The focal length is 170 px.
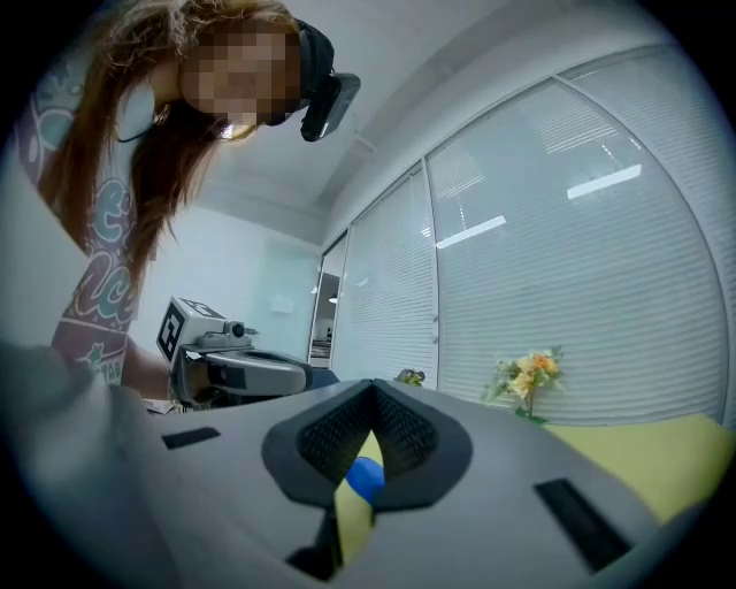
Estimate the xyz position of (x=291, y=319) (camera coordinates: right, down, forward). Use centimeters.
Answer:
(-111.4, 35.9, 228.1)

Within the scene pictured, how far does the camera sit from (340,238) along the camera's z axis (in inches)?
86.67

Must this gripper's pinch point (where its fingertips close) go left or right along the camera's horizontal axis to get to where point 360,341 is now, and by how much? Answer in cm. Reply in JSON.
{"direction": "left", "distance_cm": 7.2}

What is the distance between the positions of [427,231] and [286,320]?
2.109 m

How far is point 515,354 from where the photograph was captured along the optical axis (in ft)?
1.519

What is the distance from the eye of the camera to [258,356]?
0.181 metres

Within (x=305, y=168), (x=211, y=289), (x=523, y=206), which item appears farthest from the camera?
(x=305, y=168)

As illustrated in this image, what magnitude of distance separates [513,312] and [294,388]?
676mm

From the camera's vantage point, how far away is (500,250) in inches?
22.76

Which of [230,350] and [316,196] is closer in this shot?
[230,350]

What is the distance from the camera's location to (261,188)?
240.1 centimetres

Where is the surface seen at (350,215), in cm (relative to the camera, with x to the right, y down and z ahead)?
(-25.9, -96.1, 201.8)

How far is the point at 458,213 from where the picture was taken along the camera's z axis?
77.8cm

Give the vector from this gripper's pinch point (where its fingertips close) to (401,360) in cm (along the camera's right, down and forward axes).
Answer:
(17.1, 30.6, 77.7)

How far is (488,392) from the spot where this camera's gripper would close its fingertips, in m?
0.572

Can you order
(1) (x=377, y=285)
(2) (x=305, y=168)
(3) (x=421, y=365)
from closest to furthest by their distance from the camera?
(3) (x=421, y=365) → (1) (x=377, y=285) → (2) (x=305, y=168)

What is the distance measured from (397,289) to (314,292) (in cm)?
179.8

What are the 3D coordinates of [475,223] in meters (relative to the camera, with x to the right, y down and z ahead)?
(0.476, -0.319, 0.689)

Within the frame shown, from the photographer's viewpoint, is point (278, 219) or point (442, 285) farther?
point (278, 219)

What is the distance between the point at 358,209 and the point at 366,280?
959mm

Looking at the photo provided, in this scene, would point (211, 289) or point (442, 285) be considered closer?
point (442, 285)

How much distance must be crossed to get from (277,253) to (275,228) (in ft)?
1.458

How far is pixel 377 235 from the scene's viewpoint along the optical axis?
4.585 ft

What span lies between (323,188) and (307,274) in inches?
59.14

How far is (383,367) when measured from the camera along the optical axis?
0.991 meters

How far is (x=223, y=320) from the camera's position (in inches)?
6.87

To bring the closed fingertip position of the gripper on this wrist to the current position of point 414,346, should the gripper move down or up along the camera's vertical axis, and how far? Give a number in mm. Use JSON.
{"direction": "down", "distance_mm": 214}
